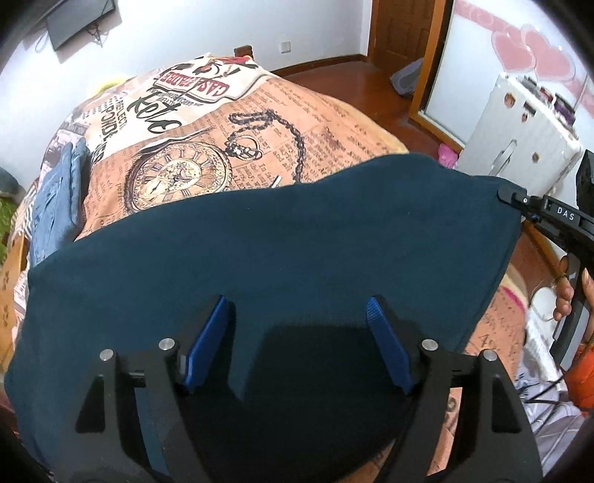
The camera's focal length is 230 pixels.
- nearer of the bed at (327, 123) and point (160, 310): point (160, 310)
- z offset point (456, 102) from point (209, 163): 56 cm
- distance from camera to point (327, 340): 12 cm
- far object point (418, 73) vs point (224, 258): point (418, 73)
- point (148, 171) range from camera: 23 cm
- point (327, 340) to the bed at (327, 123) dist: 26 cm
